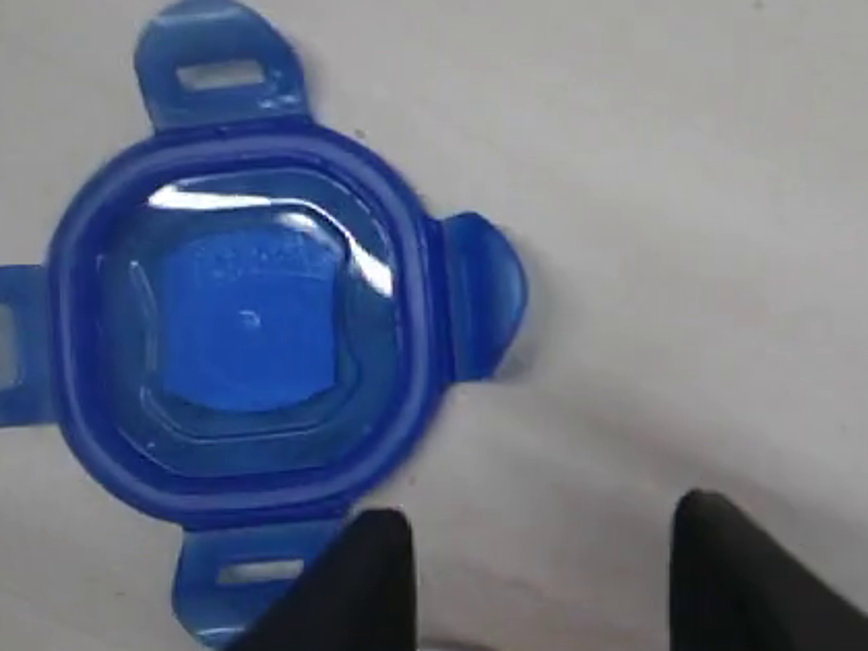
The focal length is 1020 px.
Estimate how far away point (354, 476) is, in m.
0.202
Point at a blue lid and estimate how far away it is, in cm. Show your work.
Location: (242, 329)
Edge pixels: (95, 478), (363, 144)
Size in pixels = √((363 - 95)² + (478 - 144)²) = 428 px
Physical size ≈ 8.6 cm
Depth = focal length × physical size / size in pixels = 1020 × 8.6 / 428 = 20.5 cm
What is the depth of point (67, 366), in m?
0.207
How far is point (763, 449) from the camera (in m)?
0.196
